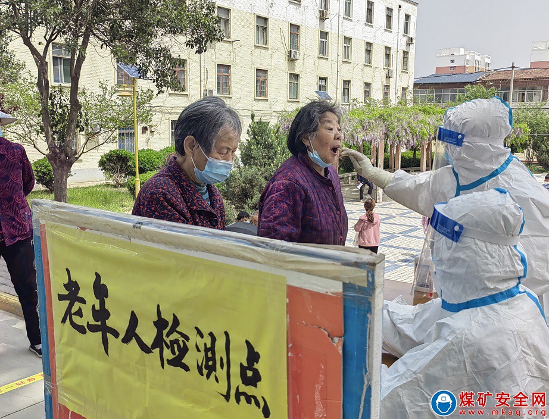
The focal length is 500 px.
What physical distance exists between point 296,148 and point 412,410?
1.41 meters

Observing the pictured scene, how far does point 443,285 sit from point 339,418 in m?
0.85

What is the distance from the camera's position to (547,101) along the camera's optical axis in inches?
1481

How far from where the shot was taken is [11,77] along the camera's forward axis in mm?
11500

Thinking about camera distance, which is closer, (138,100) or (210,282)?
(210,282)

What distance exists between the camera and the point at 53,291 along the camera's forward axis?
1.70m

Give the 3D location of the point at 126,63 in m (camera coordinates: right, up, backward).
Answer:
(-2.09, 2.05, -7.03)

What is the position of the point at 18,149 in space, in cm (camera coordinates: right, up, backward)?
(-183, 43, -357)

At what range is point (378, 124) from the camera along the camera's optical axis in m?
17.1

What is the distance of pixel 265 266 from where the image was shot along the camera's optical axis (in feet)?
3.64

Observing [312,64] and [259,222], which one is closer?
[259,222]

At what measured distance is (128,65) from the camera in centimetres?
727

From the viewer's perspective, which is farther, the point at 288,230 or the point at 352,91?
the point at 352,91

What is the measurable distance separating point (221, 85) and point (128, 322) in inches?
864

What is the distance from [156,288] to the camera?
4.45 ft

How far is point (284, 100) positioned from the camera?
25.5 meters

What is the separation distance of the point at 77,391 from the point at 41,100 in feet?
21.5

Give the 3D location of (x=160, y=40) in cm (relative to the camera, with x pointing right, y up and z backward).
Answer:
(-189, 280, -825)

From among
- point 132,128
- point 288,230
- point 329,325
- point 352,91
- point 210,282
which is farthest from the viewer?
point 352,91

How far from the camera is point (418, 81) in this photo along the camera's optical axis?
4638cm

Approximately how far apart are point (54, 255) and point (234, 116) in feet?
2.95

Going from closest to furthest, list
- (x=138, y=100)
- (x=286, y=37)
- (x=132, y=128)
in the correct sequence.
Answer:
1. (x=138, y=100)
2. (x=132, y=128)
3. (x=286, y=37)

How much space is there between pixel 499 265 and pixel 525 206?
0.91 m
